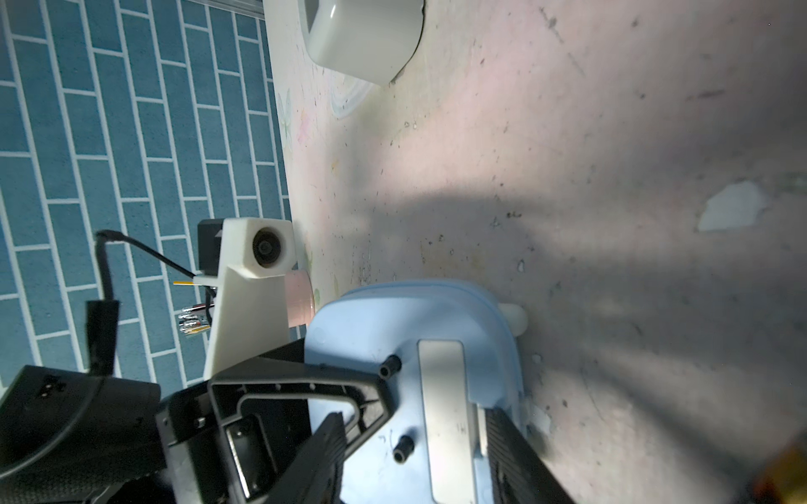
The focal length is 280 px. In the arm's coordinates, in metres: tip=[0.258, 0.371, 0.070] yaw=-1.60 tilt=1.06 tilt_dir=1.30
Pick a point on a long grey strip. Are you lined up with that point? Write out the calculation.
Long grey strip: at (445, 414)
Spot straight below the gripper: (423, 416)
Error right in the image ~ 0.005 m
Error up in the image ~ 0.003 m
Image right, in the arm's axes = (cos(yaw), sin(yaw)) = (cos(-1.60), sin(-1.60)) = (-0.029, -1.000)
Image up, in the arm's axes = (-sin(yaw), cos(yaw)) = (1.000, -0.029)
Move = error right * image right + error up * image up = 0.005 * (-0.029, -1.000) + 0.003 * (1.000, -0.029) = (0.003, -0.005) m
New position = tip + move = (0.258, 0.371) + (0.003, -0.005) = (0.261, 0.366) m
Length of the move = sqrt(0.003**2 + (-0.005)**2) = 0.006 m
Lined up (within 0.02 m)? 0.006 < 0.02, so yes
